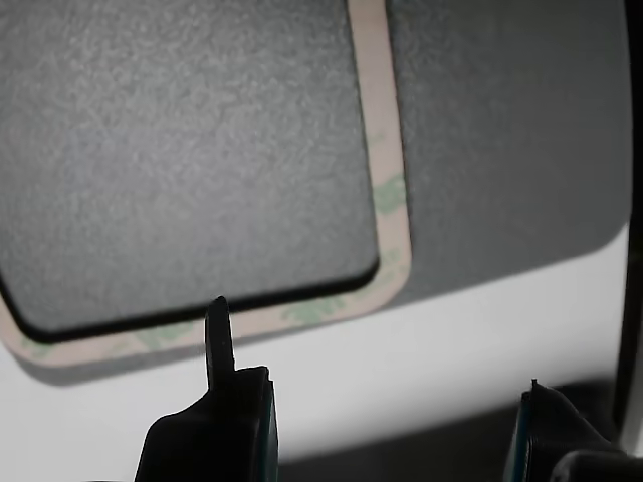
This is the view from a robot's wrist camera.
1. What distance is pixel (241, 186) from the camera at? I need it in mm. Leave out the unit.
219
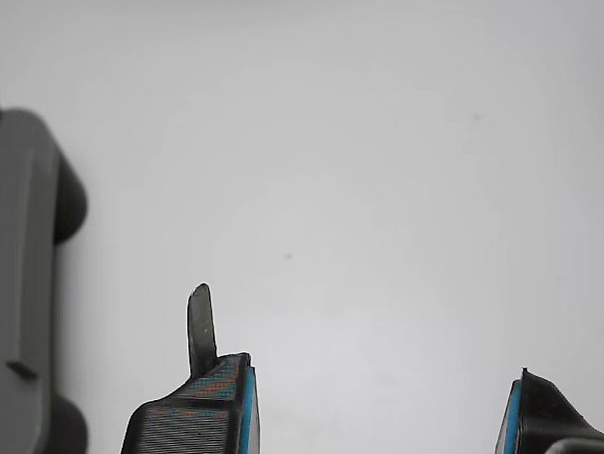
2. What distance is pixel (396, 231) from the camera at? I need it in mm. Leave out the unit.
308
